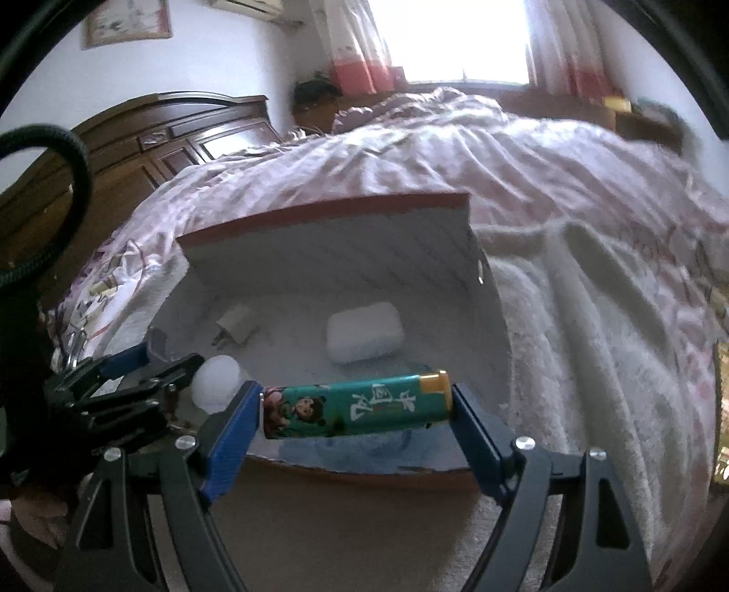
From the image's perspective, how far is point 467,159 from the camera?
0.364 meters

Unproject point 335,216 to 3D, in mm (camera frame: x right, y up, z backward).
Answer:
(-13, 72, -202)

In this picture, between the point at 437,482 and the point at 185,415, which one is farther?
the point at 185,415

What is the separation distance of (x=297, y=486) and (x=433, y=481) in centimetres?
8.3

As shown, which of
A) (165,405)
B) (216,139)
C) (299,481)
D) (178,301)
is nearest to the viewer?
(165,405)

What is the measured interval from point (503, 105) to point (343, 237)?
250.3 cm

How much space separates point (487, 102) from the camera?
0.807 meters

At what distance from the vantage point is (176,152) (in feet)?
3.046

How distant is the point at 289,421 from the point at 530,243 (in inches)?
10.89

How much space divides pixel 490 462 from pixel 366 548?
0.101 meters

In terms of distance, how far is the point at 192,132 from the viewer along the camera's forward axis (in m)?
1.049

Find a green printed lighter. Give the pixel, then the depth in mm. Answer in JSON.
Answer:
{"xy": [356, 402], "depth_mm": 105}

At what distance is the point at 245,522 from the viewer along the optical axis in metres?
0.130

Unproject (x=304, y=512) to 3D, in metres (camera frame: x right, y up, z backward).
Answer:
(-0.029, -0.119, -0.132)

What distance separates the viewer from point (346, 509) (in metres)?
0.130

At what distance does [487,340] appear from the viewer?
16.4 cm

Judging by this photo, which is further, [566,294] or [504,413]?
[566,294]

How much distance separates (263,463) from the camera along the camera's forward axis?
136mm
